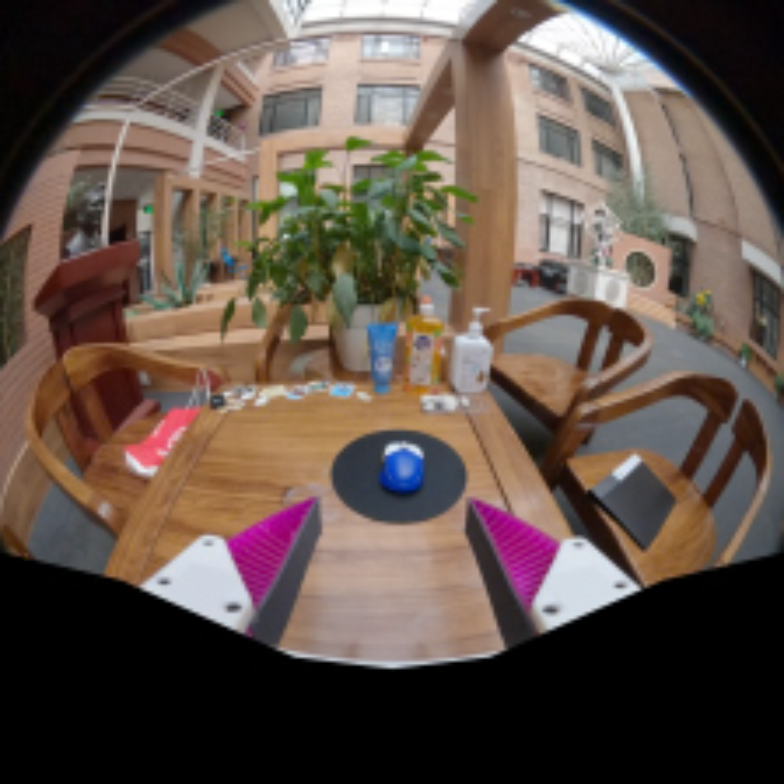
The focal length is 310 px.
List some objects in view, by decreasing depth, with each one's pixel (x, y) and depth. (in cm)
- wooden chair: [551, 390], 108.9 cm
- orange liquid bottle: [421, 362], 66.6 cm
- white pump bottle: [470, 351], 66.0 cm
- blue squeeze tube: [379, 334], 64.6 cm
- red paper bag: [145, 460], 58.5 cm
- round black mouse pad: [355, 484], 44.6 cm
- blue computer mouse: [400, 463], 43.8 cm

